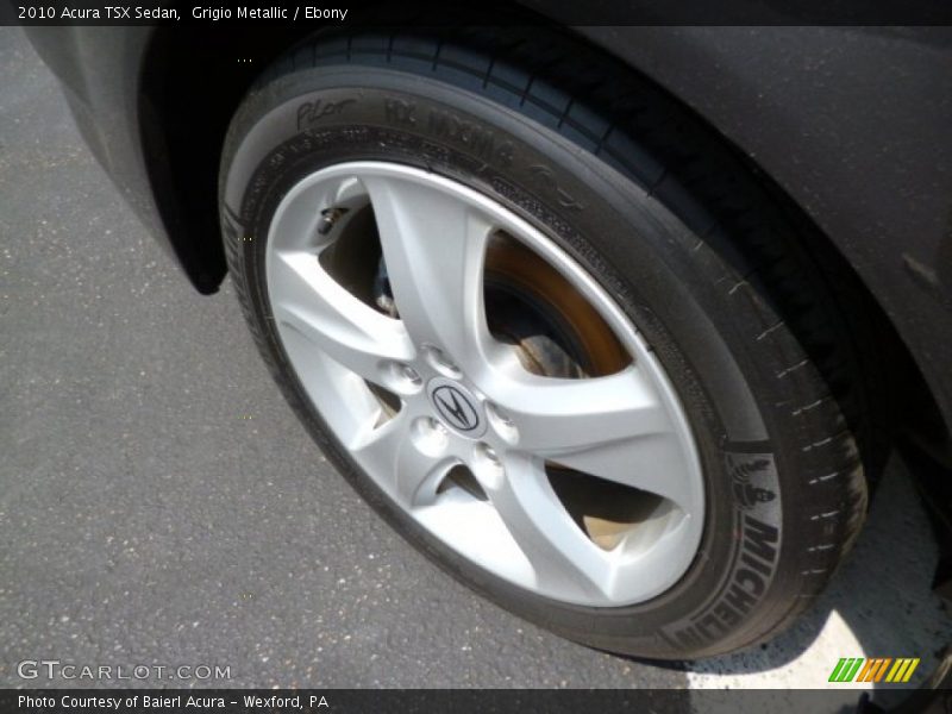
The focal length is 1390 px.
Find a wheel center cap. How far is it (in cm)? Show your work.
Position in the image: (457, 407)
Edge pixels: (431, 380), (481, 434)
Apparent span = √((481 − 431)² + (434 − 380)²) = 74 px
Real span ≈ 6.7 cm
Depth = focal length × real span ÷ apparent span = 1390 × 6.7 ÷ 74 = 125.9 cm
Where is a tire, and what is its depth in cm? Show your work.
Position in the image: (634, 260)
Edge pixels: (311, 41), (834, 564)
Apparent span = √((834 − 311)² + (564 − 41)²) = 740 px
Real span ≈ 56.6 cm
Depth = focal length × real span ÷ apparent span = 1390 × 56.6 ÷ 740 = 106.3 cm
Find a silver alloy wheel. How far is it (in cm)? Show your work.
Position in the image: (477, 390)
Edge pixels: (288, 194), (670, 583)
Apparent span = √((670 − 288)² + (583 − 194)²) = 545 px
Real span ≈ 48.5 cm
Depth = focal length × real span ÷ apparent span = 1390 × 48.5 ÷ 545 = 123.7 cm
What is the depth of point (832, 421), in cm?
105.1
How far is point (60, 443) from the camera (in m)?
1.65
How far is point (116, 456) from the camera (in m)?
1.62
